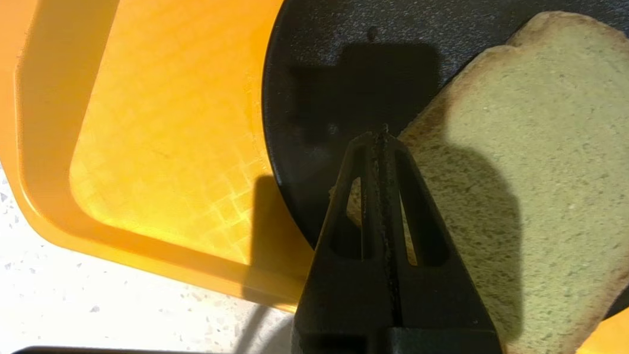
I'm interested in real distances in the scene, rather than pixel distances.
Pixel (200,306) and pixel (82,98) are 11.0 cm apart.
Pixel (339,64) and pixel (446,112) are 4.7 cm apart.
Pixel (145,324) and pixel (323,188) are 10.9 cm apart.
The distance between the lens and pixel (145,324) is 18.7 cm.
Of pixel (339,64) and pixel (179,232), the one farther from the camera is pixel (179,232).
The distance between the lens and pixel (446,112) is 14.0 cm.
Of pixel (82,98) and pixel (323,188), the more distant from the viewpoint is pixel (82,98).
